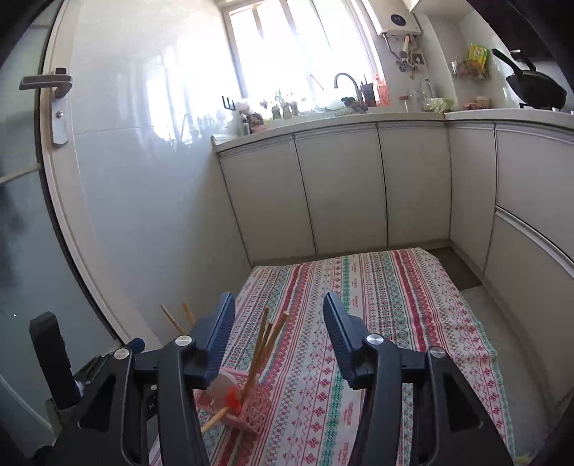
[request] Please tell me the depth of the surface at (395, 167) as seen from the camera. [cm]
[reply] 91.7
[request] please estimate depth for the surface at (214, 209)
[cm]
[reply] 99.6
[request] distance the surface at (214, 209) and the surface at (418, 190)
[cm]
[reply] 101.9
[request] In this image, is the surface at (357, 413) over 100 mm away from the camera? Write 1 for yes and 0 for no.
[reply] 1
